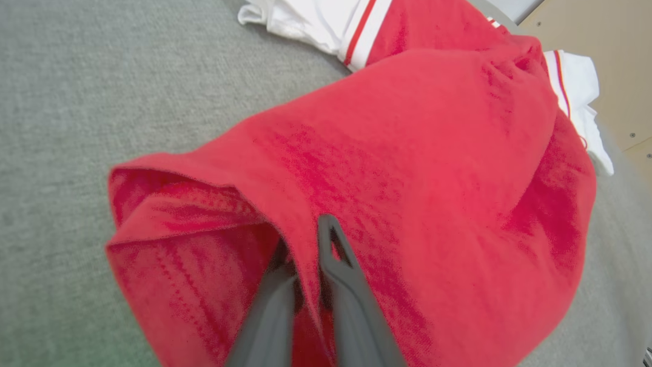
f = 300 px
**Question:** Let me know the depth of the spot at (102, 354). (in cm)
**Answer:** The depth is 7.5 centimeters.

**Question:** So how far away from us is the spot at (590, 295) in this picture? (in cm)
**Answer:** Around 19.9 centimeters.

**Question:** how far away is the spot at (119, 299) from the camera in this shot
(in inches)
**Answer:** The spot at (119, 299) sits about 3.3 inches away.

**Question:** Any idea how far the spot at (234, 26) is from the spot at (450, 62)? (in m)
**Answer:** Around 0.113 meters, point to point.

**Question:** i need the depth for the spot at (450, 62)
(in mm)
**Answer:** Somewhere near 160 millimeters.

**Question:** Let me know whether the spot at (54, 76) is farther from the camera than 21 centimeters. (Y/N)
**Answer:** N.

